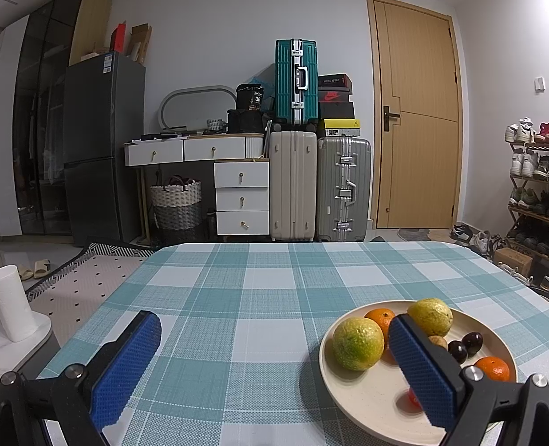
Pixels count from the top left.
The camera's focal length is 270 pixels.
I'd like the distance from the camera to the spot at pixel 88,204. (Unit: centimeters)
166.7
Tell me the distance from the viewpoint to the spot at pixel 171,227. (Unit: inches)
68.2
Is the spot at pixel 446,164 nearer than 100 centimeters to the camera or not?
no
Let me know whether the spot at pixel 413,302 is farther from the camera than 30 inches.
no
